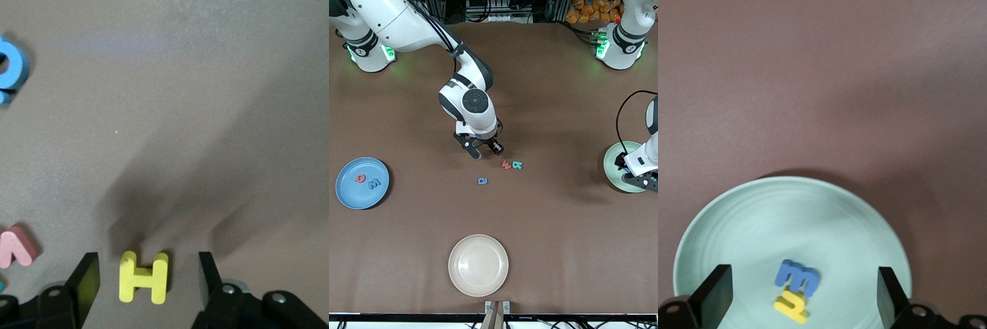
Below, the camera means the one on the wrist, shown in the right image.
Which direction, left or right, aligns the end effector with the small hooked yellow letter at <791, 306>?
left
Is the fingertip distance to the blue letter at <797, 277> shorter than 4 cm? True or false?
false
in gripper-cam coordinates, is the small hooked yellow letter at <791, 306> an up move or a down move?
down
How far is the small hooked yellow letter at <791, 306> in front of your fingers, counting only the direction they point (centimeters)?
9 cm
